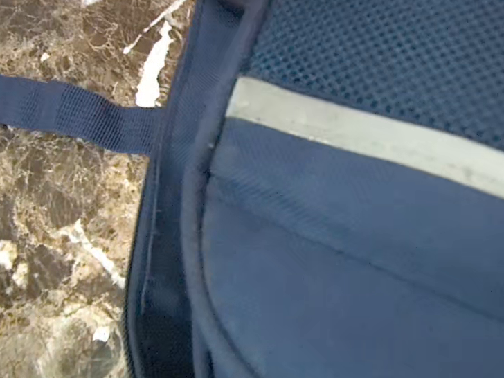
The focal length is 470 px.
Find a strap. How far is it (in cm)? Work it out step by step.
Position in the image: (57, 107)
Endpoints: (55, 133), (66, 83)
Apparent size = sqrt((66 - 55)**2 + (133 - 83)**2) = 51 px
Actual size ~ 2.4 cm
Depth = focal length * actual size / apparent size = 470 * 2.4 / 51 = 22.1 cm
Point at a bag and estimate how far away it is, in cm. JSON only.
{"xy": [435, 223], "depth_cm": 8.4}
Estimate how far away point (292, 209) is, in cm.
9.3
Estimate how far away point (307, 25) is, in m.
0.105
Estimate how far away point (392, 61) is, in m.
0.096
